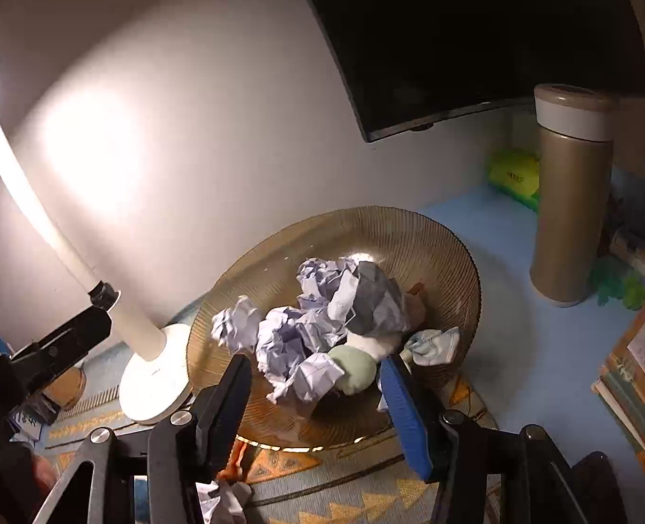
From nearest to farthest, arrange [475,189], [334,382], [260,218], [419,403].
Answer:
[419,403] < [334,382] < [260,218] < [475,189]

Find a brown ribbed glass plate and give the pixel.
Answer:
[404,226]

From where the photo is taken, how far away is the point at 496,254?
301mm

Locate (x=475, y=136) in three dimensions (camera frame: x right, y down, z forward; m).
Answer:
(0.237, -0.198, 0.375)

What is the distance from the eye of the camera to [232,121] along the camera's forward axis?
0.299 meters

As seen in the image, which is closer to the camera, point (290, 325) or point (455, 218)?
point (290, 325)

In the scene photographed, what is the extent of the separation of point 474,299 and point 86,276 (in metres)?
0.403

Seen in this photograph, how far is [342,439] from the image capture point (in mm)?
167

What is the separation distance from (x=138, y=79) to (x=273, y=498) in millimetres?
449

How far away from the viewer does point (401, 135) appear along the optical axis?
35.6 centimetres

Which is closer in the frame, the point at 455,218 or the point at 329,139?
the point at 329,139

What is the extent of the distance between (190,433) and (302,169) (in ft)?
1.088

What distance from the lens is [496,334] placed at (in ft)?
0.748

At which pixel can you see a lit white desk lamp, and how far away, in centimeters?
(150,377), 31.5 centimeters

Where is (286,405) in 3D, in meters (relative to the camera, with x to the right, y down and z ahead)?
(-0.027, 0.105, 0.194)

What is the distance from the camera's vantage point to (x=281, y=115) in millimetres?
311

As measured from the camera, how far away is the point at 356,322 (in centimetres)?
21.5

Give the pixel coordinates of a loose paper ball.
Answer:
(221, 504)

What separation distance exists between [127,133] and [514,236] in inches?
19.47

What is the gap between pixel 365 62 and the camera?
0.202m

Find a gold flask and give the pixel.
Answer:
(569, 198)
